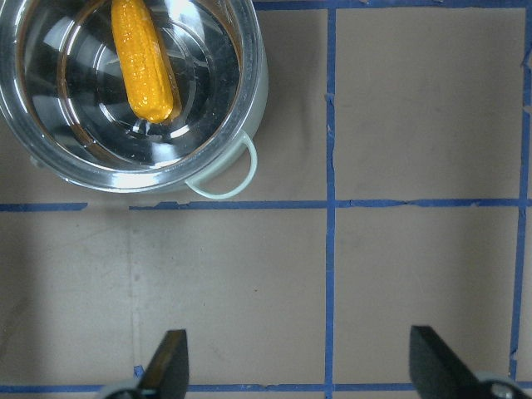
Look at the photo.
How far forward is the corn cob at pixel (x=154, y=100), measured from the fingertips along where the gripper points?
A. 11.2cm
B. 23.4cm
B. 23.4cm
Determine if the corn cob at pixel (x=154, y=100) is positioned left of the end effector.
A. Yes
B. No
A. Yes
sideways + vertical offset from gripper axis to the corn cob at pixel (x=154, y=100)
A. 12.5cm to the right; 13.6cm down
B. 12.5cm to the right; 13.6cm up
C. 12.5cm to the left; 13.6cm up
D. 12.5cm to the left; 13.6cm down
C. 12.5cm to the left; 13.6cm up
